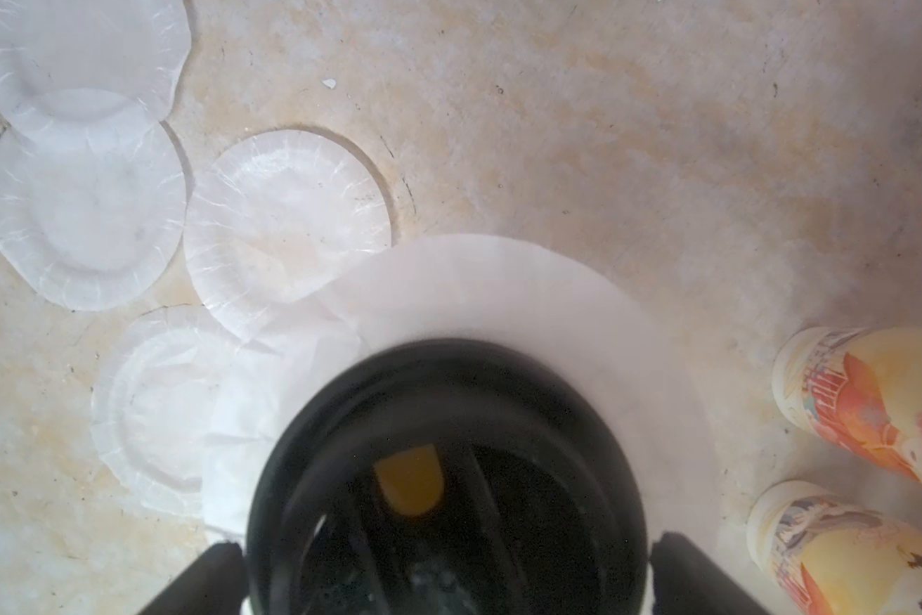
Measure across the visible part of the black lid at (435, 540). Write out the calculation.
True size ≈ 7.9 cm
Edge pixels: (247, 540), (644, 540)
Apparent size = 644 − 247 = 397 px
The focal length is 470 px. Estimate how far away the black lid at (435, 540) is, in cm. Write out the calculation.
Distance = focal length × true size / apparent size = 470 × 7.9 / 397 = 9.4 cm
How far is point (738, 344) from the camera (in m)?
0.286
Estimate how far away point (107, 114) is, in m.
0.271
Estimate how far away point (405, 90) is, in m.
0.277
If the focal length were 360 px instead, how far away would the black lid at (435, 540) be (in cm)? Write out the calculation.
Distance = focal length × true size / apparent size = 360 × 7.9 / 397 = 7.2 cm
